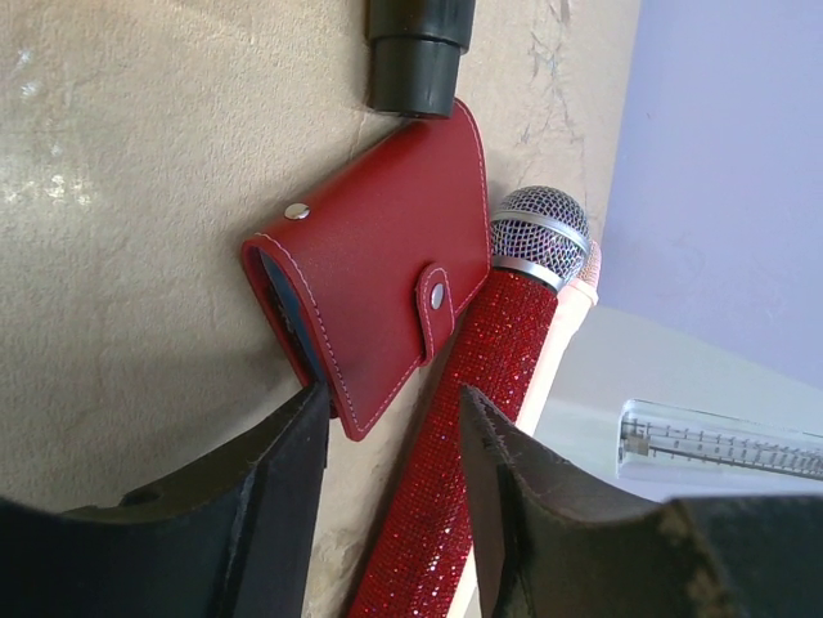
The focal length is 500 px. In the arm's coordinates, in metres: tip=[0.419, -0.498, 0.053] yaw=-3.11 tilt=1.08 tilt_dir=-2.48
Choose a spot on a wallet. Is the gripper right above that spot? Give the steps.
Wallet: pixel (369, 267)
Going straight down, the gripper lands at: (356, 385)
Offset right in the image ≈ 0.005 m
Offset up in the image ≈ 0.037 m
Image right, in the arm's axes = (cos(yaw), sin(yaw)) = (cos(-3.11), sin(-3.11)) = (-1.000, -0.032)
Image up, in the arm's axes = (-sin(yaw), cos(yaw)) = (0.032, -1.000)
Move = offset right * image right + offset up * image up = 0.005 * (-1.000, -0.032) + 0.037 * (0.032, -1.000) = (-0.004, -0.037) m
Goal = tip + move = (0.419, -0.498) + (-0.004, -0.037) = (0.415, -0.535) m
Length of the move = sqrt((-0.004)^2 + (-0.037)^2) = 0.037 m
Lined up (within 0.02 m)? 0.037 >= 0.02, so no
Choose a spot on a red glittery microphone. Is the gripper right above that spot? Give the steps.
Red glittery microphone: pixel (538, 224)
Going straight down, the gripper lands at: (356, 385)
Offset right in the image ≈ 0.104 m
Offset up in the image ≈ 0.041 m
Image right, in the arm's axes = (cos(yaw), sin(yaw)) = (cos(-3.11), sin(-3.11)) = (-1.000, -0.032)
Image up, in the arm's axes = (-sin(yaw), cos(yaw)) = (0.032, -1.000)
Move = offset right * image right + offset up * image up = 0.104 * (-1.000, -0.032) + 0.041 * (0.032, -1.000) = (-0.103, -0.044) m
Goal = tip + move = (0.419, -0.498) + (-0.103, -0.044) = (0.316, -0.542) m
Length of the move = sqrt((-0.103)^2 + (-0.044)^2) = 0.112 m
Lined up (within 0.02 m)? 0.112 >= 0.02, so no
